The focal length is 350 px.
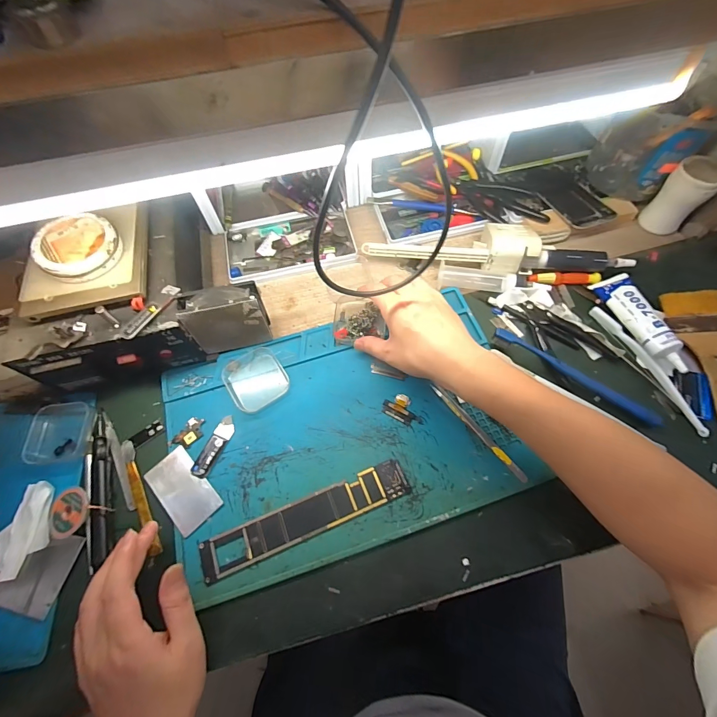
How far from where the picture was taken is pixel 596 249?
48.2 centimetres

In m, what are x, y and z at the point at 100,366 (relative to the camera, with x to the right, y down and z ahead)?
(-0.266, 0.008, 0.364)

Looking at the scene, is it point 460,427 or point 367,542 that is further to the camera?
point 460,427

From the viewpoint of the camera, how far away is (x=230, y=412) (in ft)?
1.271

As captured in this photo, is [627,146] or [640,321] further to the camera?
[627,146]

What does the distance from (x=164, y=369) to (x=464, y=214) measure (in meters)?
0.448

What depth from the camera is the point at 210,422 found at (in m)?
0.384

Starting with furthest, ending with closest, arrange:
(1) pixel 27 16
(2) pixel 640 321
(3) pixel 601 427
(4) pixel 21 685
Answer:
1. (2) pixel 640 321
2. (4) pixel 21 685
3. (3) pixel 601 427
4. (1) pixel 27 16

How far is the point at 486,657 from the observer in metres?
0.472

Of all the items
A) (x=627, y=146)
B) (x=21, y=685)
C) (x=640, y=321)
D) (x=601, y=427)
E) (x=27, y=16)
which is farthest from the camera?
(x=627, y=146)

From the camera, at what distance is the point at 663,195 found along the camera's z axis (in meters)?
0.460

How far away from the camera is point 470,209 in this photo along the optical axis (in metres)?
0.508

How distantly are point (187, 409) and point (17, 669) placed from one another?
0.783 feet

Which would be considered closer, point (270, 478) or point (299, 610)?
point (299, 610)

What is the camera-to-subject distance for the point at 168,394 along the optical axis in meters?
0.399

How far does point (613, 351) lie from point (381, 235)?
327mm

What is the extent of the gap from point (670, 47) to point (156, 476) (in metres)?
0.546

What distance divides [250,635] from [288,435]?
0.173 metres

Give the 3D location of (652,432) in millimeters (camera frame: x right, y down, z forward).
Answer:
(297, 75, 357)

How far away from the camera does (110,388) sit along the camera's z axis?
1.281 ft

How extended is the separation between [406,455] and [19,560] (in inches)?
14.84

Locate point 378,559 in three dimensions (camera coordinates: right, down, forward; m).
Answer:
(0.019, 0.185, 0.326)

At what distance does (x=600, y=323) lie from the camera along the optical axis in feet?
1.397
